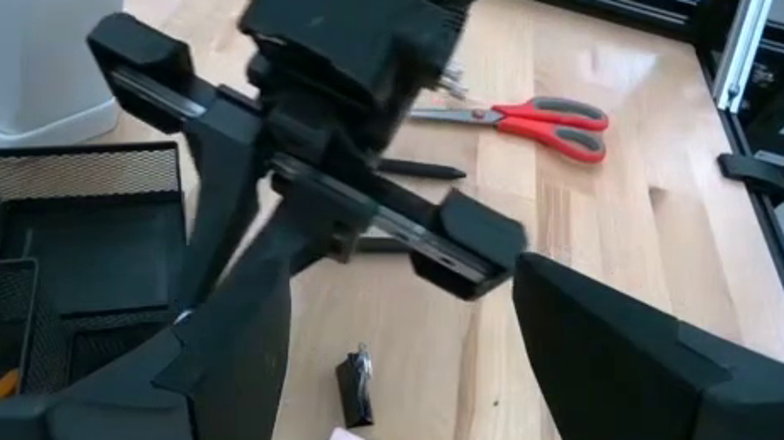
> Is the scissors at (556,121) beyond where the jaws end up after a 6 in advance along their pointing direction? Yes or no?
yes
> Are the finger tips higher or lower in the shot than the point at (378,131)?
lower
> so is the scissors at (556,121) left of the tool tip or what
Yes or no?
no
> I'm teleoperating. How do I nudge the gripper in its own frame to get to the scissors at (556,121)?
right: 6.4 in, then down: 2.2 in, then forward: 13.7 in
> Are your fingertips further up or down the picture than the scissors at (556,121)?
down
